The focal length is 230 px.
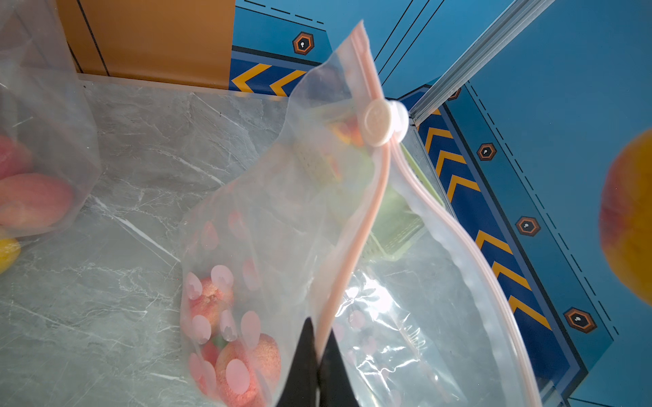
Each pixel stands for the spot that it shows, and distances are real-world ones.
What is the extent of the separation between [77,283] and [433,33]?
0.759 metres

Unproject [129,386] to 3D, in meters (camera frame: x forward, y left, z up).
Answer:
(0.263, 0.218, -0.203)

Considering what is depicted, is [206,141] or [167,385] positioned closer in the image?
[167,385]

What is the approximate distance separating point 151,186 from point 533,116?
0.784m

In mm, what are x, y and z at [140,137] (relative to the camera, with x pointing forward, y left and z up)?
(372, 291, 94)

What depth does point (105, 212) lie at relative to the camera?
31.6 cm

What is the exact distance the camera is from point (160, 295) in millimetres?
305

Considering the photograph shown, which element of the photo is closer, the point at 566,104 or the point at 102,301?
the point at 102,301

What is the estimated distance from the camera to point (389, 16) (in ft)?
1.508

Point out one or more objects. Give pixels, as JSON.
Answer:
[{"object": "white slider", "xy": [380, 122]}, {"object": "zip-top bag", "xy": [283, 210]}]

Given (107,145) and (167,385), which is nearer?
(167,385)

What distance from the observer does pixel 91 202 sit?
314 mm

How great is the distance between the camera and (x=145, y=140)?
374mm

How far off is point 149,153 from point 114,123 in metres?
0.069

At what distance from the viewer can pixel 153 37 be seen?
1.239ft

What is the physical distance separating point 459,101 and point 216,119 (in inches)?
25.73

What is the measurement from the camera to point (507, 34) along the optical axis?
0.535 metres

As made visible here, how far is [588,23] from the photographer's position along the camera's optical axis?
0.442m
